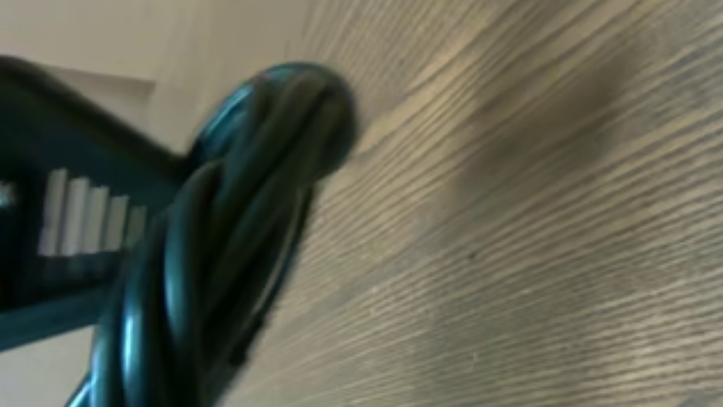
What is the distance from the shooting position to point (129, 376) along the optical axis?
105 millimetres

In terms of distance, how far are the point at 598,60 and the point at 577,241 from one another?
59 mm

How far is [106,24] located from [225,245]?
0.90 meters

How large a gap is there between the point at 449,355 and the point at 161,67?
829mm

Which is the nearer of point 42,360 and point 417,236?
point 417,236

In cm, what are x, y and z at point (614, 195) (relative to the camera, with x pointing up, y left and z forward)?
(0.2, -7.9, 22.3)

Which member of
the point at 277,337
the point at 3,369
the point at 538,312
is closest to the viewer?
the point at 538,312

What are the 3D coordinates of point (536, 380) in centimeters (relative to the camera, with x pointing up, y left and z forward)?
(-6.2, -6.2, 25.3)

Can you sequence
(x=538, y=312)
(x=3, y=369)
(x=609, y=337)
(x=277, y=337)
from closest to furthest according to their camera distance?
(x=609, y=337) → (x=538, y=312) → (x=277, y=337) → (x=3, y=369)

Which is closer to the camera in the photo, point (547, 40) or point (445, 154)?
point (547, 40)

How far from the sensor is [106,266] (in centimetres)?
18.8

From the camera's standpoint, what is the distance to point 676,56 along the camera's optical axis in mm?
202

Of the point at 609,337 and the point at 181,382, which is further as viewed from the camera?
the point at 609,337

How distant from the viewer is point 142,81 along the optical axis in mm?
1073

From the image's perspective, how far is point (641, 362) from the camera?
207 mm

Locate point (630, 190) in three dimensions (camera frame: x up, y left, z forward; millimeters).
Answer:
(4, -82, 216)

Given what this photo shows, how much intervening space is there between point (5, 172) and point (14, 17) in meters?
0.85

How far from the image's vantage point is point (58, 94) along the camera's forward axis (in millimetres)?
182

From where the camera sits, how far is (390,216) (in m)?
0.37

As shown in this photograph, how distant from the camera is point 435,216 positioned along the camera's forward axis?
326 mm

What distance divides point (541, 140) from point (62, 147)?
154 millimetres

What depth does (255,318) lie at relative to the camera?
127mm

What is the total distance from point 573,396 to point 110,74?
94.4cm
